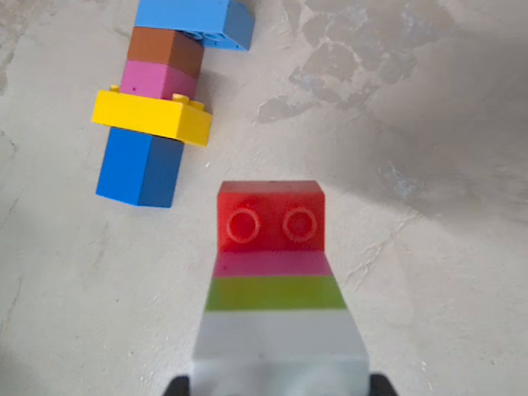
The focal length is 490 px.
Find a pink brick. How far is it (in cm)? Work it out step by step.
Position in the image: (147, 78)
Opposite edges: (122, 75), (196, 85)
Size in pixels = sqrt((196 - 122)**2 + (85 - 75)**2) = 75 px
Real size ~ 4.4 cm
Depth = focal length * real size / size in pixels = 490 * 4.4 / 75 = 28.7 cm
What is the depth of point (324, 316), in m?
0.100
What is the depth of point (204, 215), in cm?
29.2
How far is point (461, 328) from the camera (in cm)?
22.7
